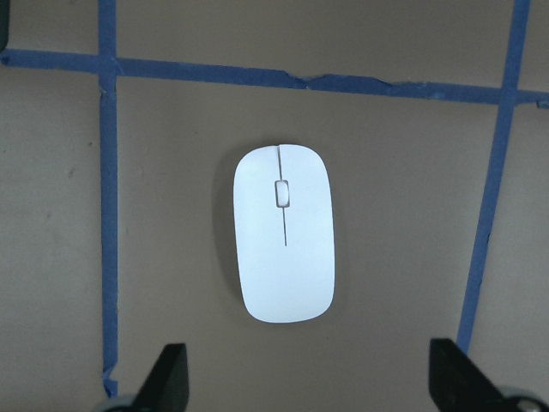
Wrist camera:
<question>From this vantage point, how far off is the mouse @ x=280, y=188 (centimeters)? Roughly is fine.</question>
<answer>23 centimeters</answer>
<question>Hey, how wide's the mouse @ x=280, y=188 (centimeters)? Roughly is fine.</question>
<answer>6 centimeters</answer>
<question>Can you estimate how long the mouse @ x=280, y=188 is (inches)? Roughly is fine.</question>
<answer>4 inches</answer>
